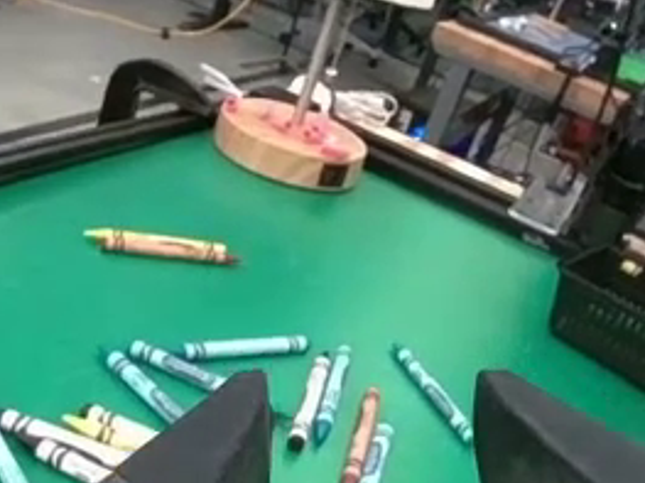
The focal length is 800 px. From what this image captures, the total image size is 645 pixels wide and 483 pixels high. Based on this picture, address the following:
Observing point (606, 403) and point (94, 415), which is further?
point (606, 403)

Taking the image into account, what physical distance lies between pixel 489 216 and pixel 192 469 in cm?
71.3

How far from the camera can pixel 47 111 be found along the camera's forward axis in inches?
93.76

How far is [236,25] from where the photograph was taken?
3.820 metres

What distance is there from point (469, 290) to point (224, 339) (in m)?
0.243

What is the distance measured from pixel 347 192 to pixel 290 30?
3.156 metres

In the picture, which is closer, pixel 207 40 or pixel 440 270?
pixel 440 270

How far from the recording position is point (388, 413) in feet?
1.415

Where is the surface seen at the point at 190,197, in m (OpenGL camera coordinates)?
(-0.099, 0.033, -0.594)

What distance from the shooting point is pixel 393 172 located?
31.14 inches

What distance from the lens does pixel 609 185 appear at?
71.8 centimetres

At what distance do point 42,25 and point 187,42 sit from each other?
623 millimetres

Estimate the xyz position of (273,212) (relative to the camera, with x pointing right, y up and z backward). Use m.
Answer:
(-0.039, 0.022, -0.618)

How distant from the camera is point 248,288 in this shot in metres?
0.502

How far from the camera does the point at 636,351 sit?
558mm

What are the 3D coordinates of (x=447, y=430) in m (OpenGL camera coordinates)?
(0.068, -0.104, -0.436)

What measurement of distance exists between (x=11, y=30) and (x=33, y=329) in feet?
9.348

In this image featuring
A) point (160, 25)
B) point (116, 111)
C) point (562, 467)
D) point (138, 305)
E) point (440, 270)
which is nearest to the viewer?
point (562, 467)

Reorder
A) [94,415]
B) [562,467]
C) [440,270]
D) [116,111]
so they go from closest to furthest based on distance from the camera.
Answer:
[562,467] → [94,415] → [440,270] → [116,111]

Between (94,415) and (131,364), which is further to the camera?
(131,364)

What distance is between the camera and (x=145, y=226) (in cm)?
52.7

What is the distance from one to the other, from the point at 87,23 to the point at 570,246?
3.043 m

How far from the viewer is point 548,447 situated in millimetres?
81
